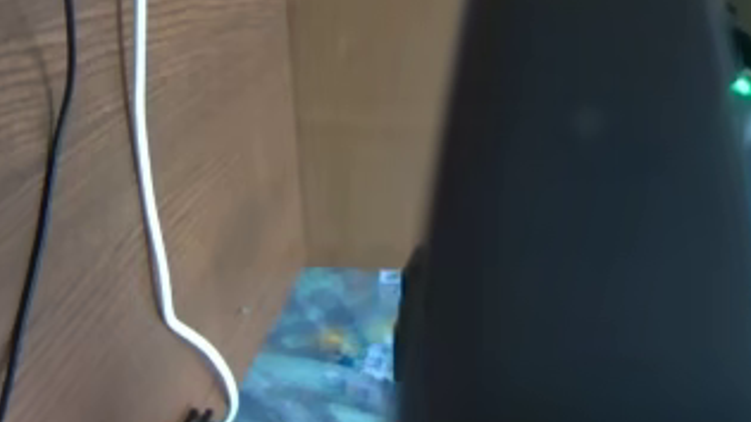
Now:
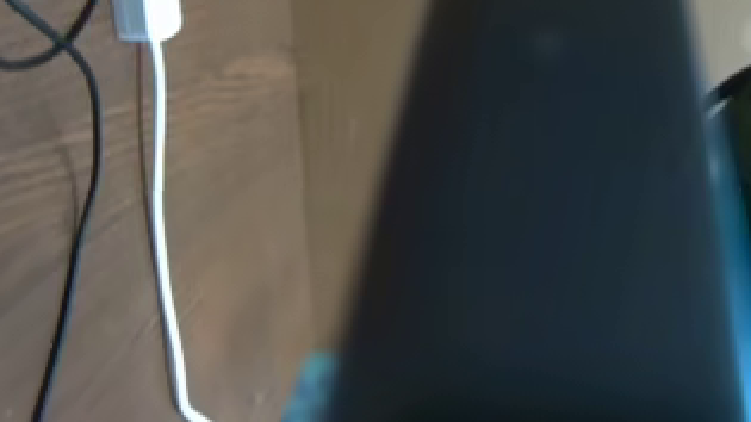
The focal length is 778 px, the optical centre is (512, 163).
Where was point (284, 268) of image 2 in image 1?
[273, 182]
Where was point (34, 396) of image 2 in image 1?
[13, 304]
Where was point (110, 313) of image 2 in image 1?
[92, 222]
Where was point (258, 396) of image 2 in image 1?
[246, 309]
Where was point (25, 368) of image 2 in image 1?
[2, 275]
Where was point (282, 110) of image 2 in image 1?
[271, 21]
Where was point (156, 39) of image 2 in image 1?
out of view
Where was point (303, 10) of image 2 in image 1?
out of view
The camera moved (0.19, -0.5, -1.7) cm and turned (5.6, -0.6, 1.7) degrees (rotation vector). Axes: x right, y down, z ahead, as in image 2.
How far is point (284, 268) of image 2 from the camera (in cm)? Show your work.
Same point in image 1: (273, 182)
Lens distortion: small
Corrected for the turn = (273, 182) rotated by (-5.6, 0.6, -1.7) degrees = (282, 265)
Parallax in y = 265 - 268 = -3 px, too small to triangulate
Estimated depth ≈ 93.0 cm
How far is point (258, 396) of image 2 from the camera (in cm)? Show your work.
Same point in image 1: (246, 309)
Lens distortion: small
Corrected for the turn = (246, 309) rotated by (-5.6, 0.6, -1.7) degrees = (254, 397)
Parallax in x = 254 - 258 = -4 px, too small to triangulate
Estimated depth ≈ 82.9 cm
